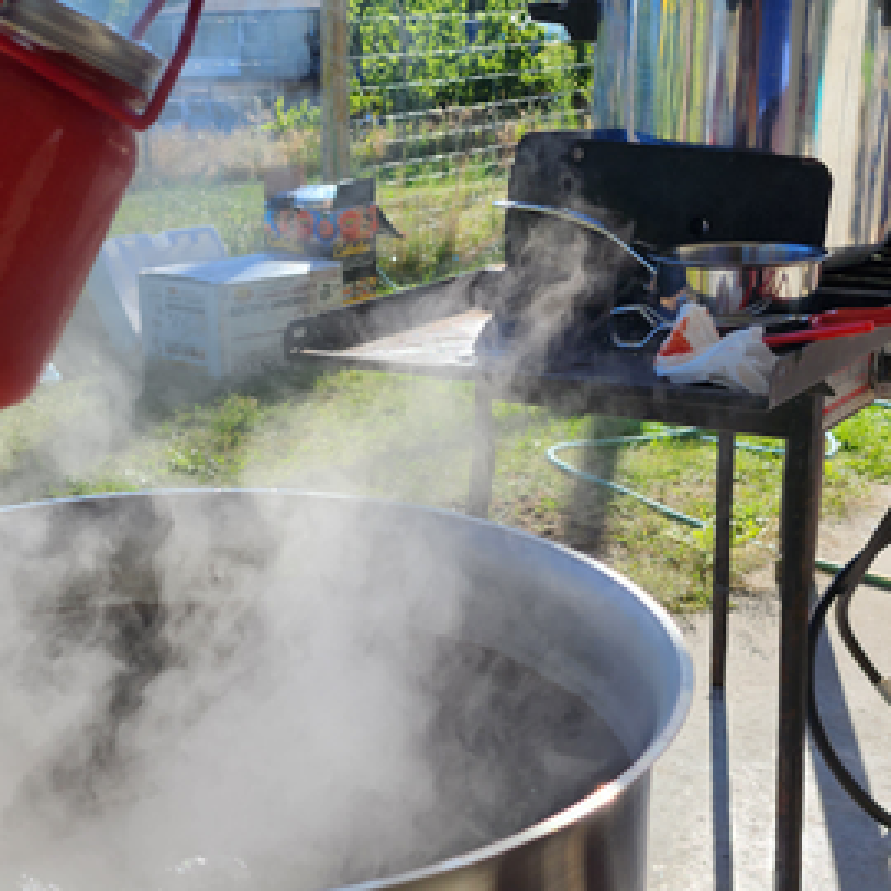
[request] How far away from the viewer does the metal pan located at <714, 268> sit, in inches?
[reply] Estimated at 65.7 inches.
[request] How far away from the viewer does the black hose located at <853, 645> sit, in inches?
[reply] Estimated at 88.0 inches.
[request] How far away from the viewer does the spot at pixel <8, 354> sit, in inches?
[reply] Estimated at 41.6 inches.
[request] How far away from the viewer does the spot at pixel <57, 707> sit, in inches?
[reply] Estimated at 58.9 inches.
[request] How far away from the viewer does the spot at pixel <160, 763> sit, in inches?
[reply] Estimated at 57.5 inches.
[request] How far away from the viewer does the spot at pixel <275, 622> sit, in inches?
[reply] Estimated at 61.6 inches.
